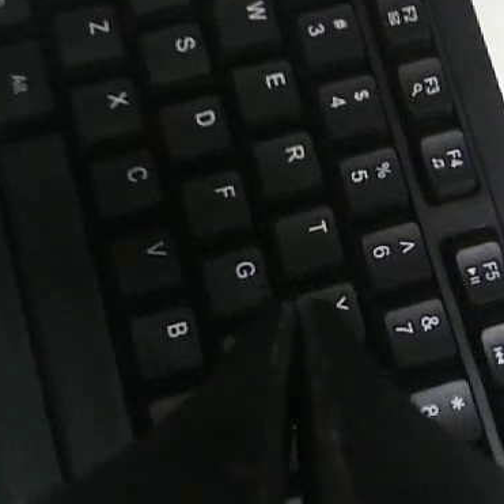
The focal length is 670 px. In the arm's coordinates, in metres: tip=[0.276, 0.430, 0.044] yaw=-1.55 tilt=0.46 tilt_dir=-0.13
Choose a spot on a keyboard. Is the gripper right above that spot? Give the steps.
Keyboard: pixel (194, 110)
Where the gripper would land: (281, 355)
Offset right in the image ≈ -0.022 m
Offset up in the image ≈ 0.057 m
Image right, in the arm's axes = (cos(yaw), sin(yaw)) = (cos(-1.55), sin(-1.55)) = (0.021, -1.000)
Image up, in the arm's axes = (-sin(yaw), cos(yaw)) = (1.000, 0.021)
Move = offset right × image right + offset up × image up = -0.022 × (0.021, -1.000) + 0.057 × (1.000, 0.021) = (0.057, 0.023) m
Goal = tip + move = (0.276, 0.430) + (0.057, 0.023) = (0.333, 0.453) m
Length of the move = √(0.057² + 0.023²) = 0.061 m
Lined up (within 0.02 m)? 0.061 ≥ 0.02, so no
